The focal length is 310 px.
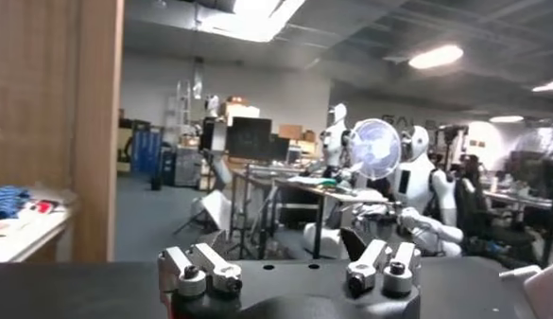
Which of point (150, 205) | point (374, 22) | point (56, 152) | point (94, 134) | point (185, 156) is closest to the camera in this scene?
point (94, 134)

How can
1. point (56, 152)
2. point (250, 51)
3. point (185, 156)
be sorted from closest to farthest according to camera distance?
point (56, 152), point (185, 156), point (250, 51)

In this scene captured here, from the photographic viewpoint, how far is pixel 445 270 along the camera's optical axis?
74.3 centimetres

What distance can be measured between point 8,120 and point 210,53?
5.973 metres

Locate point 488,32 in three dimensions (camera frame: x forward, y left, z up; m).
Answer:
(4.975, -3.348, 1.999)

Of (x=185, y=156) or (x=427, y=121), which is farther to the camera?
(x=427, y=121)

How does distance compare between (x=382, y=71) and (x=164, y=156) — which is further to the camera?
(x=382, y=71)

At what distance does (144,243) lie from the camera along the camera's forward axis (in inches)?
112.34

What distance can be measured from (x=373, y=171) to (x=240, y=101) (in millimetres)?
5612

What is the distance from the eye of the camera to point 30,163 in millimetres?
1199

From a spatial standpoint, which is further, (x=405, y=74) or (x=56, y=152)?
(x=405, y=74)

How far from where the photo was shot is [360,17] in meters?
5.072

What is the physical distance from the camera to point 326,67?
711.9 cm

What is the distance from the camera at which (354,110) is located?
7239 millimetres

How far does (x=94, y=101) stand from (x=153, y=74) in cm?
639.6

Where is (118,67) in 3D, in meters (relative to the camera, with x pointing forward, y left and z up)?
(0.918, 0.468, 0.271)

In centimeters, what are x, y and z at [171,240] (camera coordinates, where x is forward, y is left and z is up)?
(297.8, 101.5, -78.5)

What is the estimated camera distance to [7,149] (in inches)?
45.43

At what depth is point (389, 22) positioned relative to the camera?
508.0 centimetres

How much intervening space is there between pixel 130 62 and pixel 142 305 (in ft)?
23.997

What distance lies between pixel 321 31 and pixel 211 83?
8.918 feet

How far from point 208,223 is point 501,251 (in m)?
2.874

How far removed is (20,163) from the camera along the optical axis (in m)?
1.182
